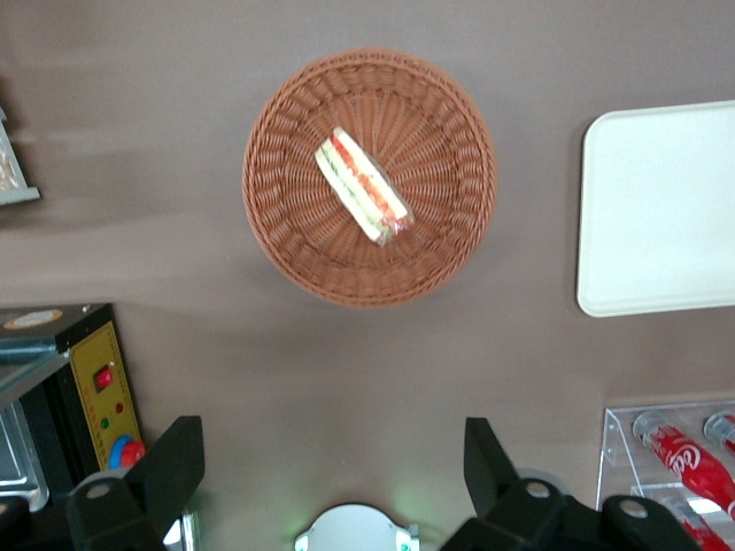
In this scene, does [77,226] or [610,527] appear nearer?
[610,527]

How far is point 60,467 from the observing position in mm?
524

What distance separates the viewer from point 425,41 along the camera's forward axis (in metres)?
0.52

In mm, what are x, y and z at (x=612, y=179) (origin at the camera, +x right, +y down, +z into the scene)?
(309, -130, 565)

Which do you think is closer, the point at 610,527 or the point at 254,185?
the point at 610,527

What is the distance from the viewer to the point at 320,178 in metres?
0.55

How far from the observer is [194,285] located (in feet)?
1.99

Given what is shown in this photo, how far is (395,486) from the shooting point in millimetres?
706

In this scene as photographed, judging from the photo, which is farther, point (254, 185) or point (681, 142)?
point (681, 142)

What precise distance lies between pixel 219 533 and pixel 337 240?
536mm

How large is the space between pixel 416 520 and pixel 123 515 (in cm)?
72.8

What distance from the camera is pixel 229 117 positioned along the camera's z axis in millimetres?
545

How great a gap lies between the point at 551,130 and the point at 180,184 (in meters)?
0.47

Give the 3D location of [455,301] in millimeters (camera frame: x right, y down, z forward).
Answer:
(117, 27, 615)

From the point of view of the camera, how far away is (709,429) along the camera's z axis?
0.67 m

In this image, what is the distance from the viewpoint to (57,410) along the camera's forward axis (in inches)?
20.17

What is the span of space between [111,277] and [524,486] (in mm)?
635

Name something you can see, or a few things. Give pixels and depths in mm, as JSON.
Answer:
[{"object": "tray", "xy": [657, 208], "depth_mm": 576}, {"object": "worktop", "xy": [172, 114], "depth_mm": 544}, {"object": "sandwich", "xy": [363, 186], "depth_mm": 471}]
